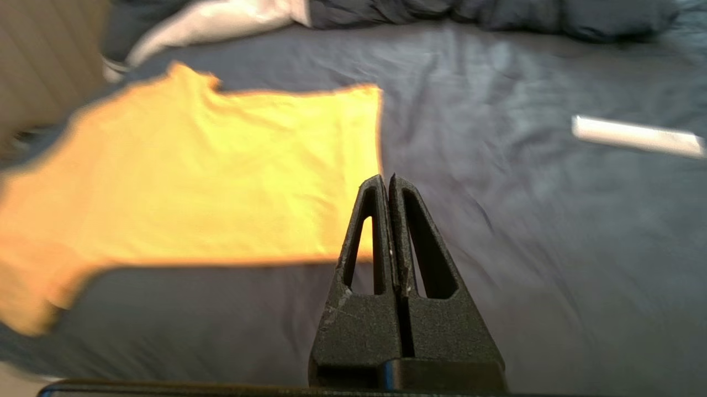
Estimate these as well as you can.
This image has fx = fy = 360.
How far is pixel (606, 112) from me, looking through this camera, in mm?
591 mm
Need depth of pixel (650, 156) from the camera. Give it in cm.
47.2 cm
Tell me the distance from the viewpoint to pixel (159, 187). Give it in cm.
53.7 cm
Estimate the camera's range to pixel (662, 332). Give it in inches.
12.7 in
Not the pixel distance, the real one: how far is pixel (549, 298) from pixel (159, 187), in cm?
53.6 cm
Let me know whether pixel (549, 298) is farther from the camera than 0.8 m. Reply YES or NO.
NO
